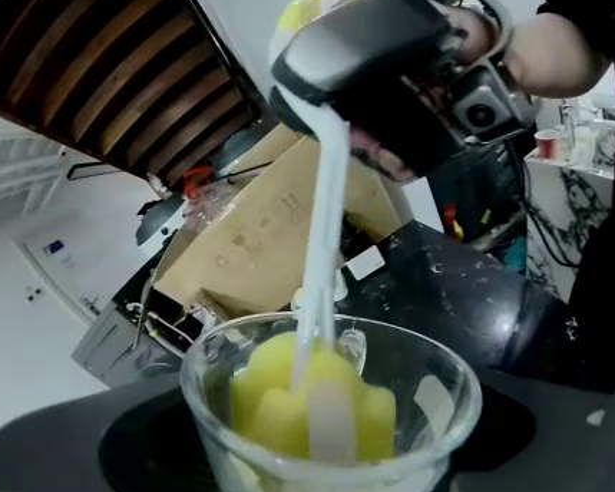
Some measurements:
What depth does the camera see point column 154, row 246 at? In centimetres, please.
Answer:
approximately 122.9 cm
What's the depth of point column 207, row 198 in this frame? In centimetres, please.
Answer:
approximately 71.1 cm
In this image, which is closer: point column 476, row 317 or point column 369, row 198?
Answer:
point column 476, row 317
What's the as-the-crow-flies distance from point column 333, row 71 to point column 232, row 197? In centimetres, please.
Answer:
approximately 67.7 cm
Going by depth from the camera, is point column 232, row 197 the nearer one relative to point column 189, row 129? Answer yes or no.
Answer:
yes
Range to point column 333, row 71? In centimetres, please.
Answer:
approximately 6.0 cm
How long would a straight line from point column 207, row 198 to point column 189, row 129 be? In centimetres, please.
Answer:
approximately 161.2 cm
